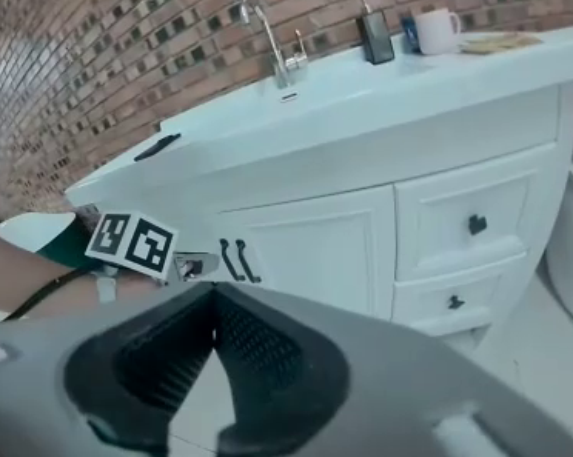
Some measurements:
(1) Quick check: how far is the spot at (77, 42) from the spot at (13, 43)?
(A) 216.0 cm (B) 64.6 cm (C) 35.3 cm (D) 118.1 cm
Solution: B
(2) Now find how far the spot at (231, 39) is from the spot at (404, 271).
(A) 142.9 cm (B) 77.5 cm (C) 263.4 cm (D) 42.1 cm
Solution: B
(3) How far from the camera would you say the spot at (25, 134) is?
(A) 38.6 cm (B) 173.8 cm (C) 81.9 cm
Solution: C
